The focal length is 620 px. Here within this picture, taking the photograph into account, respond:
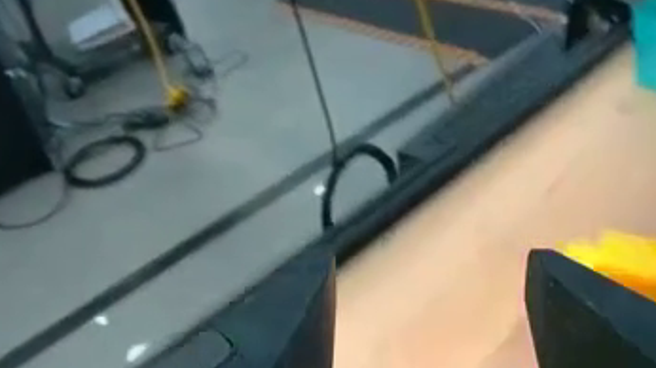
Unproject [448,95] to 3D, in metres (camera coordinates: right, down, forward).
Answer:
(0.454, -0.331, 2.280)

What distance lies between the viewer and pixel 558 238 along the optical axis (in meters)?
0.390

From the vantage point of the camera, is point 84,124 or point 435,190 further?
point 84,124

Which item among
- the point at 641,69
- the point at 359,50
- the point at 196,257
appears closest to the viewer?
the point at 641,69

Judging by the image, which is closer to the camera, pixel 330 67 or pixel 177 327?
pixel 177 327

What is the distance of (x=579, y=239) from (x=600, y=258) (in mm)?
59

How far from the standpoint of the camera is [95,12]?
10.070 ft

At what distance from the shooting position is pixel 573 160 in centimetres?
45.4

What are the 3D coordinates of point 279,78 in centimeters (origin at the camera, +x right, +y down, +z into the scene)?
(-20.1, -44.8, 263.9)

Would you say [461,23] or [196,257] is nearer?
[196,257]

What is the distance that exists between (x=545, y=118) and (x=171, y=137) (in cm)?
199.4

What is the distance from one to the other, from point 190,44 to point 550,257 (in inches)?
121.56

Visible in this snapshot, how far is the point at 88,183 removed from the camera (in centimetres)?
217.8

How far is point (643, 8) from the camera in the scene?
20.49 inches

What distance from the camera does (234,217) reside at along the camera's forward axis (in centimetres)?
187.4

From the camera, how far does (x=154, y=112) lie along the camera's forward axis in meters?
2.519

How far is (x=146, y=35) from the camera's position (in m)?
2.890

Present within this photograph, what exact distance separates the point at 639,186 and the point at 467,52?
2223 millimetres

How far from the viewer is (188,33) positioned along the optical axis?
10.656 ft

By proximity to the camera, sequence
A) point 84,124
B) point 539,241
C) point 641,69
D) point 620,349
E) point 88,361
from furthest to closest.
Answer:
point 84,124 → point 88,361 → point 641,69 → point 539,241 → point 620,349

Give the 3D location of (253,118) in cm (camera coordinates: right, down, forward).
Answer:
(-28.2, -25.1, 238.0)

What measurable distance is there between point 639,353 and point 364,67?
2.583 metres

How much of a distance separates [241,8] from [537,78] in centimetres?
311.8
